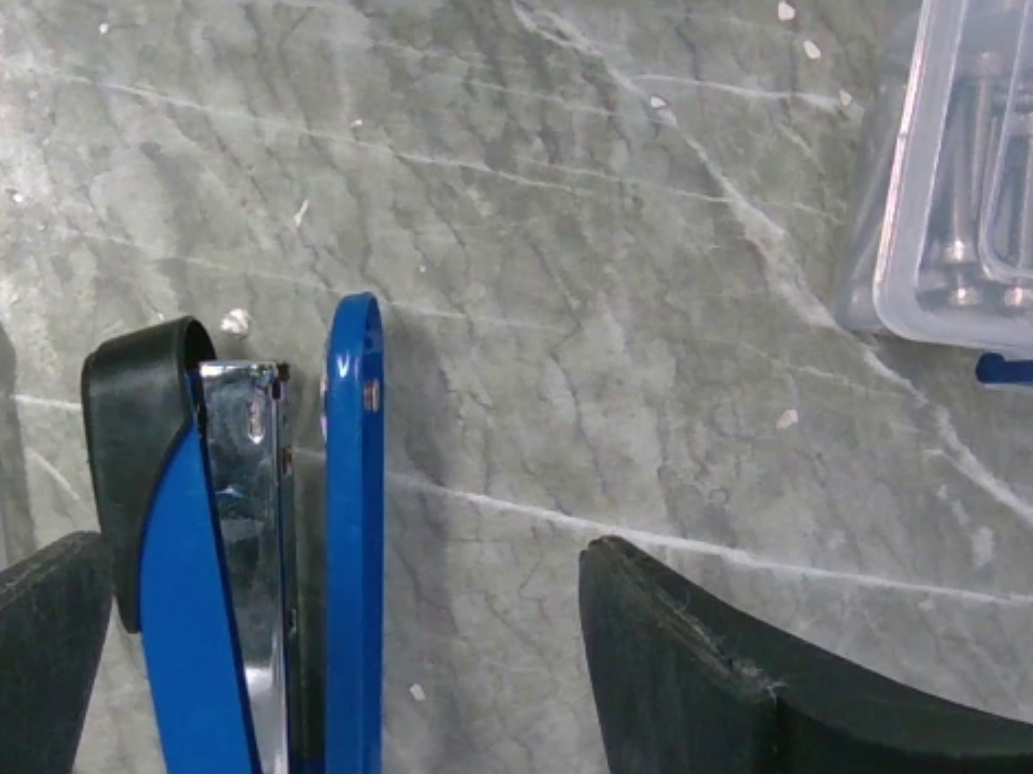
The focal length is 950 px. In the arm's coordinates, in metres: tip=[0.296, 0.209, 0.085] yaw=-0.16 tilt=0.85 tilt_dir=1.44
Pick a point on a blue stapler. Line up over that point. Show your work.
Blue stapler: pixel (262, 674)
Where the gripper would land: (359, 528)
Offset right in the picture: about -0.021 m
Offset up in the picture: about -0.033 m
Picture right, in the arm's axes = (cos(yaw), sin(yaw)) = (cos(-0.16), sin(-0.16)) = (0.987, -0.159)
Picture up, in the arm's axes = (-sin(yaw), cos(yaw)) = (0.159, 0.987)
Move = offset right * picture right + offset up * picture up = -0.021 * (0.987, -0.159) + (-0.033) * (0.159, 0.987) = (-0.026, -0.029) m
Goal = tip + move = (0.296, 0.209) + (-0.026, -0.029) = (0.270, 0.180) m
Distance to move = sqrt((-0.026)^2 + (-0.029)^2) = 0.039 m
Lined up already (within 0.02 m)? 0.039 >= 0.02, so no
